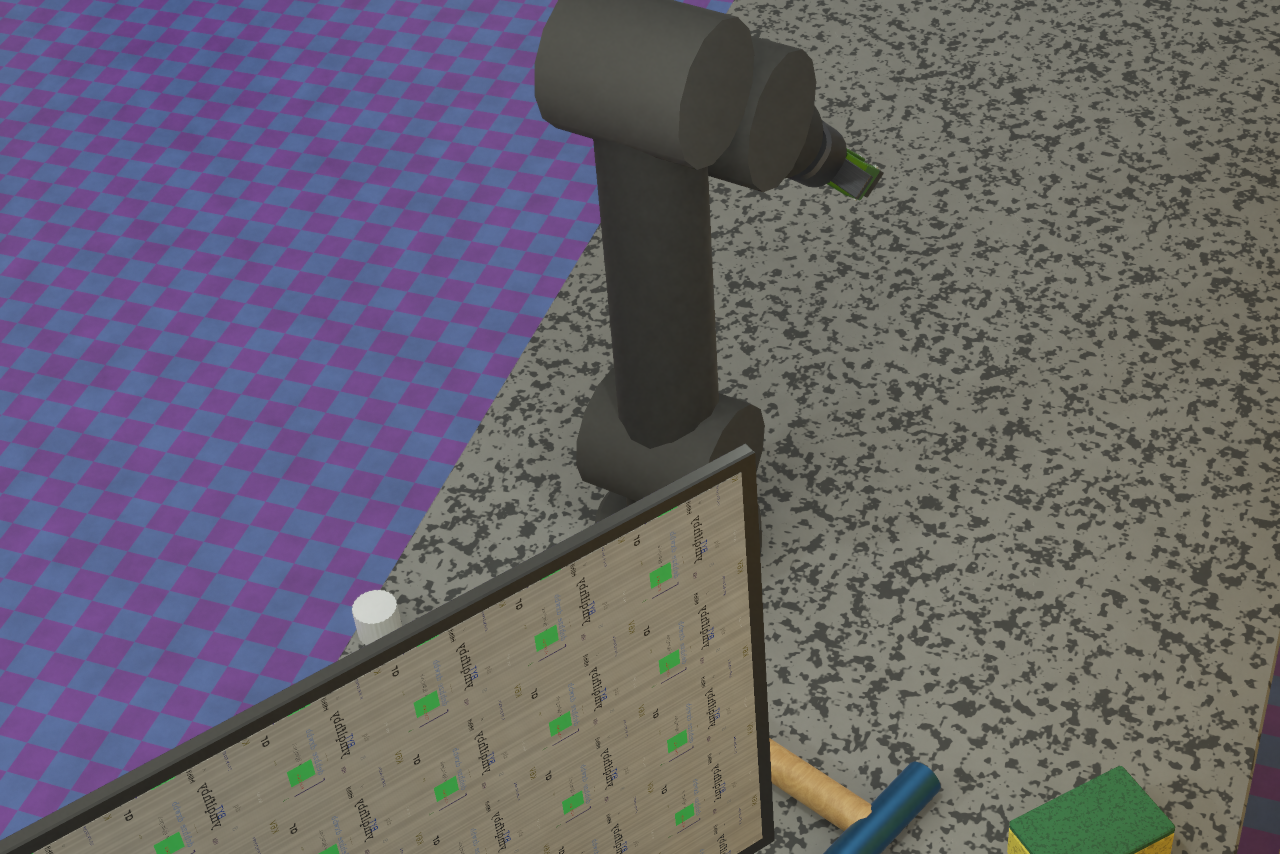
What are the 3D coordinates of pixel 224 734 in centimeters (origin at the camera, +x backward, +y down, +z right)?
(-92.0, 13.5, -18.3)

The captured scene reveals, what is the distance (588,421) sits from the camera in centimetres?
151.0

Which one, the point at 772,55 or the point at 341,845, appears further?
the point at 772,55

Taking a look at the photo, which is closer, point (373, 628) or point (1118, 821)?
point (1118, 821)

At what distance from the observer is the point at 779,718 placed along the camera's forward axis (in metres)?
1.485

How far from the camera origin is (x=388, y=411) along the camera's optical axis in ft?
8.999

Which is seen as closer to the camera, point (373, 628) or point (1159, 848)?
point (1159, 848)

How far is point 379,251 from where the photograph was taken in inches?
117.57

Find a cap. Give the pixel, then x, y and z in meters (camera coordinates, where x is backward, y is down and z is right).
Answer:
(375, 615), at (-1.546, 0.139, -0.195)

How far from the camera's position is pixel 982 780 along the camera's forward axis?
143.4cm

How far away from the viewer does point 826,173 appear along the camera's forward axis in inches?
60.31

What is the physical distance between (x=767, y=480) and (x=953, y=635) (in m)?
0.211

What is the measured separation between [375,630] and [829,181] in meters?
0.472

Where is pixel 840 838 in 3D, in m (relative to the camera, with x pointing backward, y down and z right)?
(-1.380, 0.271, 0.132)

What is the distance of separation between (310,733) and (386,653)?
0.165 ft

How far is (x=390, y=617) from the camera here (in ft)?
5.071

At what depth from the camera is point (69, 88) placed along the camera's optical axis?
334.5cm

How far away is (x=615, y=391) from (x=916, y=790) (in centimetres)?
35.4
